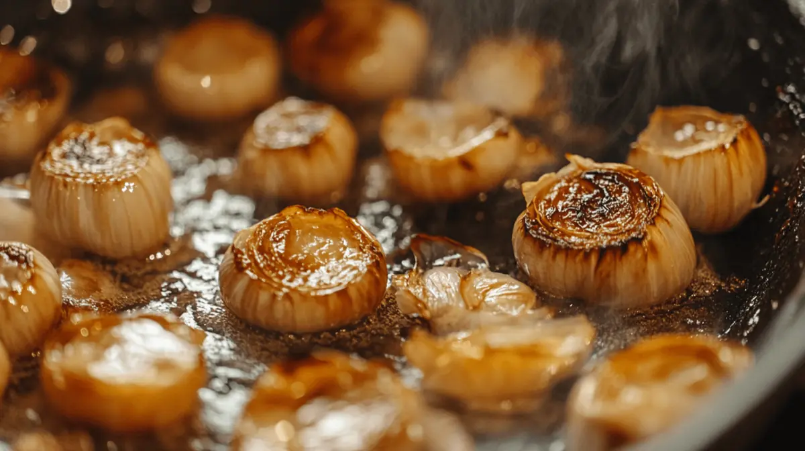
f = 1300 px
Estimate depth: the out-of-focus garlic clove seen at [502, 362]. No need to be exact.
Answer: Maybe 10 in.
